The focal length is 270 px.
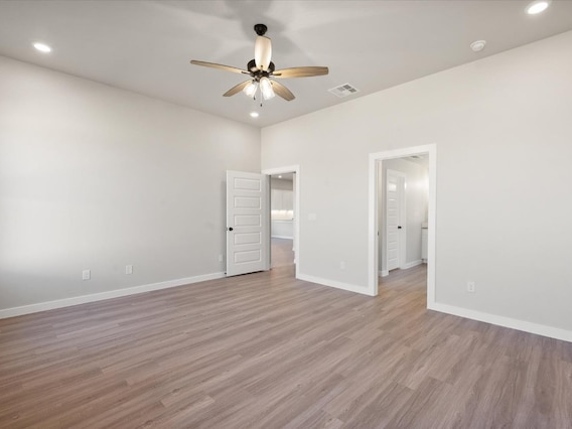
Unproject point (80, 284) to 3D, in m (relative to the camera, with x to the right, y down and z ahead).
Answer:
(-2.94, 1.00, 3.97)

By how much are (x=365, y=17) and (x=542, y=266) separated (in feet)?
10.5

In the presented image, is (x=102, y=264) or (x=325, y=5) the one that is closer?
(x=325, y=5)

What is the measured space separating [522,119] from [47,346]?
554 cm

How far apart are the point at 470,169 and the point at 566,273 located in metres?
1.44

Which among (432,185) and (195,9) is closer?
(195,9)

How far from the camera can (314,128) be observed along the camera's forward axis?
203 inches

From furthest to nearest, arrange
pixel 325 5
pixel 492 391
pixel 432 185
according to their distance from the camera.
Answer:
pixel 432 185, pixel 325 5, pixel 492 391

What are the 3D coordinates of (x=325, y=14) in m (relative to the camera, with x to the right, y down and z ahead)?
(0.38, -1.90, 2.59)

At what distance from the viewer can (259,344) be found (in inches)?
107

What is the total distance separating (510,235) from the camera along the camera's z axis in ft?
10.1

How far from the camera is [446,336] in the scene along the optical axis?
112 inches

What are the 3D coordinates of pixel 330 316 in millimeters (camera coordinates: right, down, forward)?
(571, 1291, 3431)

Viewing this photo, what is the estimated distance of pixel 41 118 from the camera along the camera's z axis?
3.69 meters

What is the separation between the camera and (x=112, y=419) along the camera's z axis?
1.75 m

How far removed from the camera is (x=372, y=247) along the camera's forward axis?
4343 millimetres

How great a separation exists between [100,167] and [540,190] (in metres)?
5.69

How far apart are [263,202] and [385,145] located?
2.94m

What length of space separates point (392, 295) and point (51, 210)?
5.04m

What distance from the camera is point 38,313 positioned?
11.8 feet

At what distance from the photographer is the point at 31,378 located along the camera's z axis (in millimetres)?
2218

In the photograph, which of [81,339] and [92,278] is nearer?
[81,339]

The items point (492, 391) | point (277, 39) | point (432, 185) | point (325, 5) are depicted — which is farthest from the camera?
point (432, 185)
